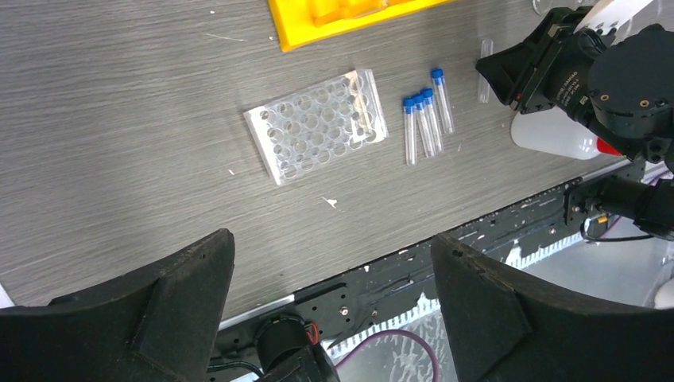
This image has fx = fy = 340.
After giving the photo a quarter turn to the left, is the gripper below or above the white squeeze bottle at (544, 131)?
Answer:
below
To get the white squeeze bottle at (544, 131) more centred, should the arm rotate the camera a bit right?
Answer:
yes
